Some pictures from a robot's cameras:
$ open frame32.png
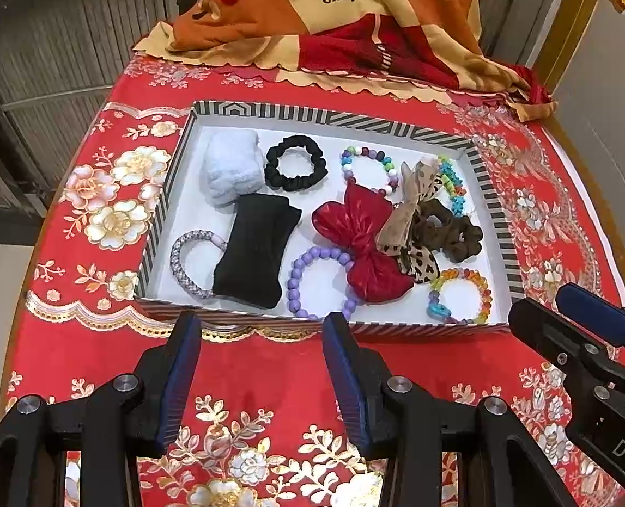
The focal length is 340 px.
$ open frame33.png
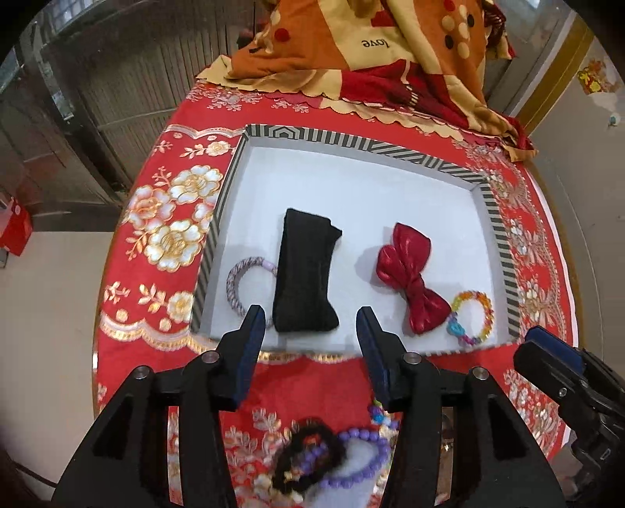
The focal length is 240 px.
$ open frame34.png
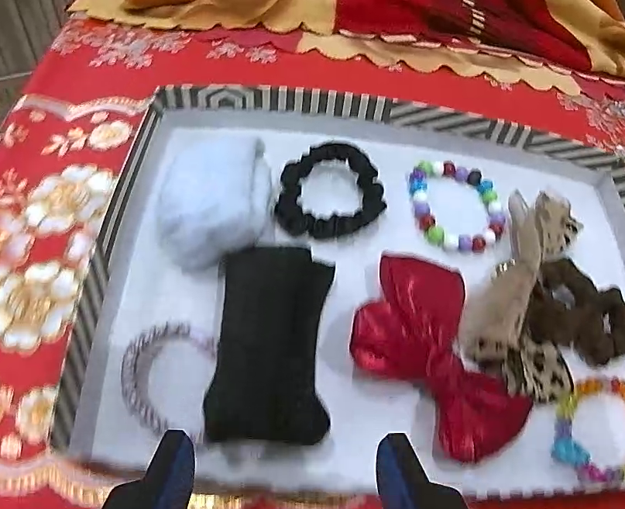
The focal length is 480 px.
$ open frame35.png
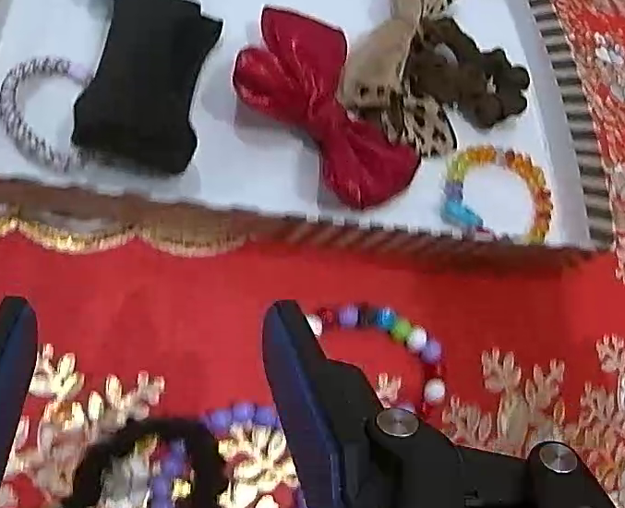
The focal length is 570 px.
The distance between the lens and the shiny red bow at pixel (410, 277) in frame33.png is 20.6 cm.
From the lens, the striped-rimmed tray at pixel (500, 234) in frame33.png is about 23.9 cm away.
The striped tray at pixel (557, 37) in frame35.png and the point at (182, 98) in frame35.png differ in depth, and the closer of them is the point at (182, 98) in frame35.png.
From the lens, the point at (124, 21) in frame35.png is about 22.4 cm away.
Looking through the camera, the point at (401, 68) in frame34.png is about 37.9 cm away.
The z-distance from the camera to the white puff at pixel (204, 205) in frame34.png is 22.2 cm.
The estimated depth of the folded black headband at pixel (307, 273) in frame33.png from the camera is 18.0 cm.
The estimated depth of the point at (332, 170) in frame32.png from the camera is 34.2 cm.
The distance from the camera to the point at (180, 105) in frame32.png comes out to 36.8 cm.
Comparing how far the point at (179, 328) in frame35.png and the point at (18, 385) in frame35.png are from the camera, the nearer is the point at (18, 385) in frame35.png.
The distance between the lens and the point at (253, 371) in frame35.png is 23.3 cm.
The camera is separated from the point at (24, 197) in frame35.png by 20.5 cm.
